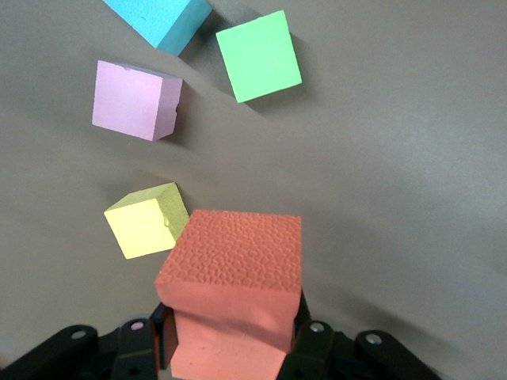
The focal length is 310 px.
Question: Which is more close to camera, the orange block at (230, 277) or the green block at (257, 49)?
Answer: orange block

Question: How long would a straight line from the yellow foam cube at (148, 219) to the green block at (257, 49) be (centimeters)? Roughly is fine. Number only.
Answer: 20

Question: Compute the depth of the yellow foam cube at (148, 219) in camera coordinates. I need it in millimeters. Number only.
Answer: 321

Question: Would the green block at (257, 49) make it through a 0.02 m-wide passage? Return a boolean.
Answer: false

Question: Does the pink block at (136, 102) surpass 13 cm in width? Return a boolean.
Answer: false

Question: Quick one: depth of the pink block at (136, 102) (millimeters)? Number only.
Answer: 283

